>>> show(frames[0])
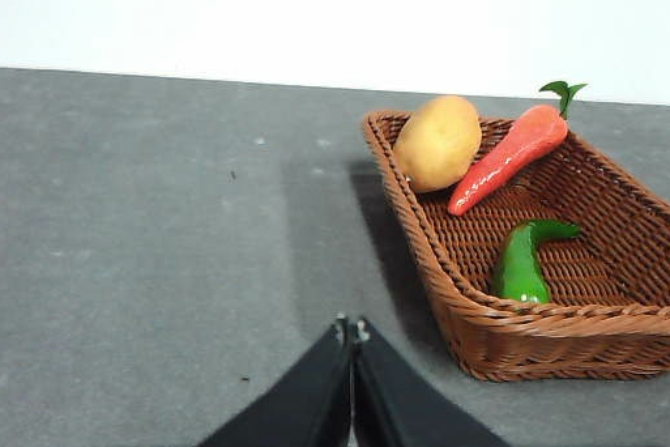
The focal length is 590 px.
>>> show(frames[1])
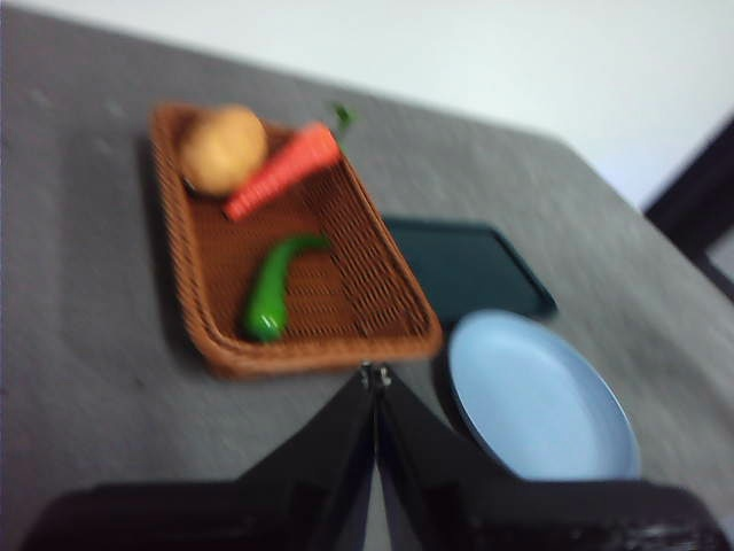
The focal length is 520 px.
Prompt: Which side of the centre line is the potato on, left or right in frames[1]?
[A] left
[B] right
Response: A

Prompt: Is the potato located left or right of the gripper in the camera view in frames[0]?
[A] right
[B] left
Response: A

